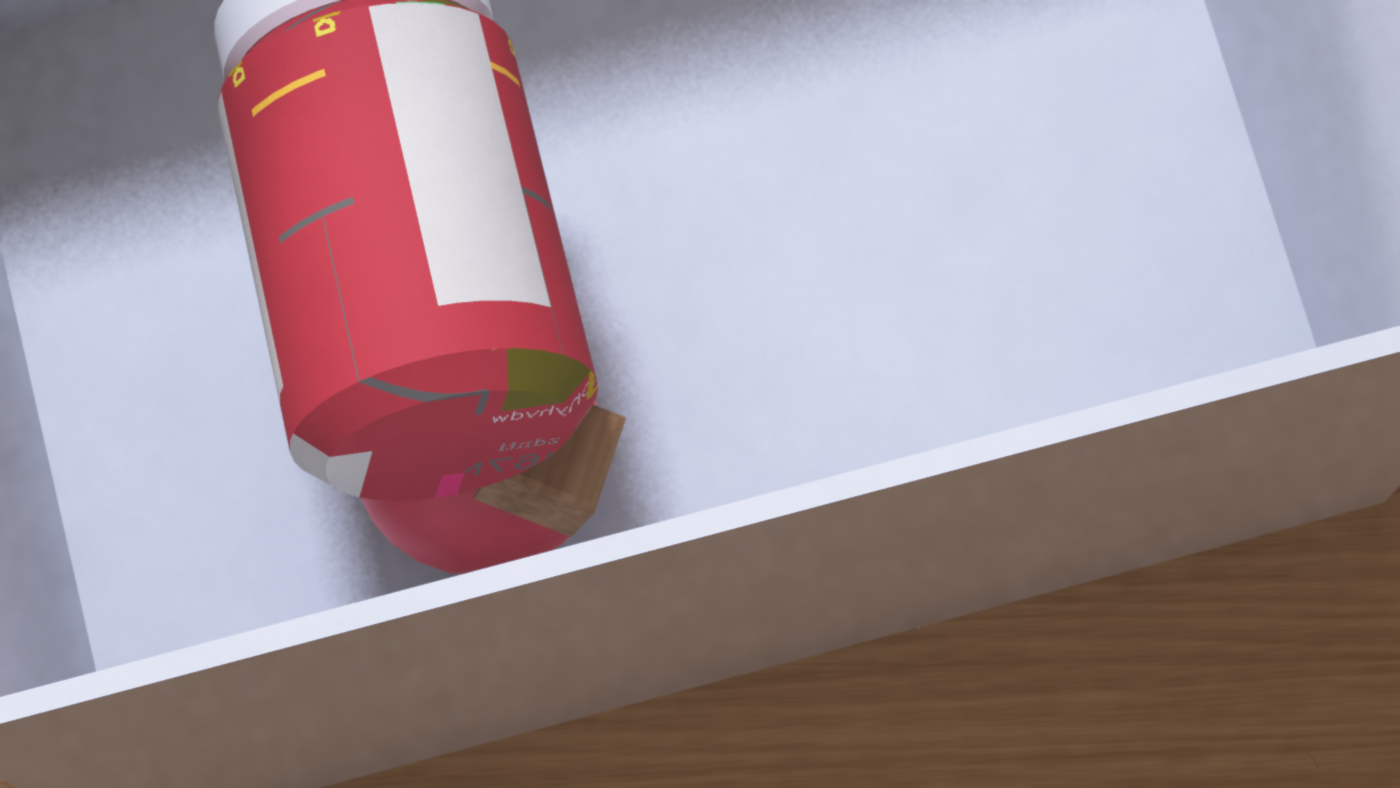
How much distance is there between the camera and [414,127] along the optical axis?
63.8 centimetres

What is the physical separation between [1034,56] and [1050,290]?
5.8cm

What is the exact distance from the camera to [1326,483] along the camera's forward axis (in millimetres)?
706

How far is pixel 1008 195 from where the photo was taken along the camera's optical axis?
76.9 centimetres

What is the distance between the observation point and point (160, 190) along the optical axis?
2.535 ft

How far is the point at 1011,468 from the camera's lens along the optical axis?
0.60 m

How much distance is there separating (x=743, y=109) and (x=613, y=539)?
217 millimetres

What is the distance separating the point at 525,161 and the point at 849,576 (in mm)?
106

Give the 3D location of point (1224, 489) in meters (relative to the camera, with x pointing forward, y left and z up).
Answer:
(0.678, -0.109, -0.020)

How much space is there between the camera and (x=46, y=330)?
765 mm

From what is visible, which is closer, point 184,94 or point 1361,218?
point 1361,218

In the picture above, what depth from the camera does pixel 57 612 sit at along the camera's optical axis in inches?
28.09

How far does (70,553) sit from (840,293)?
188 mm

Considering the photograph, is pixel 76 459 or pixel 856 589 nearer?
pixel 856 589

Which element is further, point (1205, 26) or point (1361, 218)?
point (1205, 26)

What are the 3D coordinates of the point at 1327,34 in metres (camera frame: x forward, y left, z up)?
(0.679, -0.130, 0.075)

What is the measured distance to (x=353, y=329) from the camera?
0.62 m
